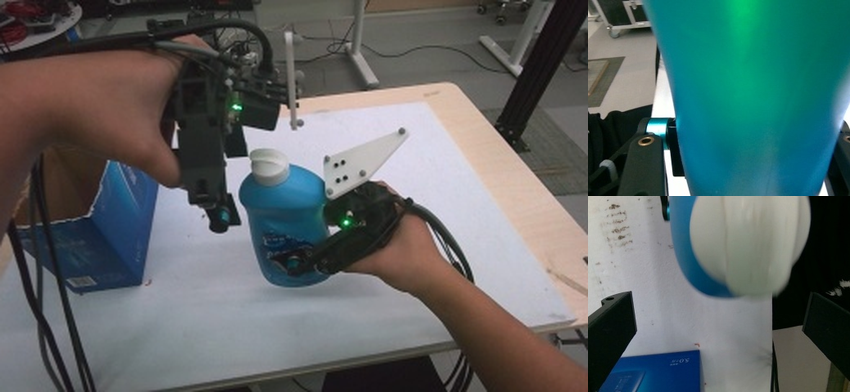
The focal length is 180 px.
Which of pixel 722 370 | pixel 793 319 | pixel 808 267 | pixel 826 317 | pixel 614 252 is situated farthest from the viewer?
pixel 793 319

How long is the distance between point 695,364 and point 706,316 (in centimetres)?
8.6

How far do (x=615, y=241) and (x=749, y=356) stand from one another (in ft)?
1.066

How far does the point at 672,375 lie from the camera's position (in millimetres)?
280

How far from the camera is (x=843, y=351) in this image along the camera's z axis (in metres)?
0.081

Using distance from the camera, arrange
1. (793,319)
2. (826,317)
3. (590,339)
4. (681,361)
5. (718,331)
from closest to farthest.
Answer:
1. (590,339)
2. (826,317)
3. (681,361)
4. (718,331)
5. (793,319)

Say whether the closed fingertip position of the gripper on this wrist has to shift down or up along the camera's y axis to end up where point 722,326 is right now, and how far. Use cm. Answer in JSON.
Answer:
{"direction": "down", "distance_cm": 5.6}

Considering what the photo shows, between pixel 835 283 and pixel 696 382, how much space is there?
0.340 m

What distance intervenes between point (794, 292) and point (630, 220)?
365mm

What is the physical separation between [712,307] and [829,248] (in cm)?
25.7

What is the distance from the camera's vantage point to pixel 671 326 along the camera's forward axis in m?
0.327

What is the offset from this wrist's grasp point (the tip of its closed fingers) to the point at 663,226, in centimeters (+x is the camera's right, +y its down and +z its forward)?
(-8.8, -11.5, 16.3)

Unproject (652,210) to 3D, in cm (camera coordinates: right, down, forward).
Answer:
(-10.4, -13.0, 26.8)

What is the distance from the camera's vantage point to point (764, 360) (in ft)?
1.228

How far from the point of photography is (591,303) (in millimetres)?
296

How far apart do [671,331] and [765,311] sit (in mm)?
181

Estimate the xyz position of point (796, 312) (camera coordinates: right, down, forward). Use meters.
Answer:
(0.184, 0.044, 0.442)

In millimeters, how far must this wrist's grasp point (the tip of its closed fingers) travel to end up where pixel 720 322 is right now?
228

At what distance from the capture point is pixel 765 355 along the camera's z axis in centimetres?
37.1

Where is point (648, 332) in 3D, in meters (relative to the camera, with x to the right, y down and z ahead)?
(-0.134, 0.073, 0.325)

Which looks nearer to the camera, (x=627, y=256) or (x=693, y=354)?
(x=627, y=256)

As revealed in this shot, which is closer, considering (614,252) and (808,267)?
(614,252)

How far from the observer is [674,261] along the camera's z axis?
0.964 ft

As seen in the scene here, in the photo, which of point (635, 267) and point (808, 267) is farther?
point (808, 267)

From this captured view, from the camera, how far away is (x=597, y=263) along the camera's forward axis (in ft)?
0.913

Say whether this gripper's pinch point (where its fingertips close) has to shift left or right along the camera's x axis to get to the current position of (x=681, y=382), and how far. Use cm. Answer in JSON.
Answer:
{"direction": "left", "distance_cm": 5.6}

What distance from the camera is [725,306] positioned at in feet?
1.075
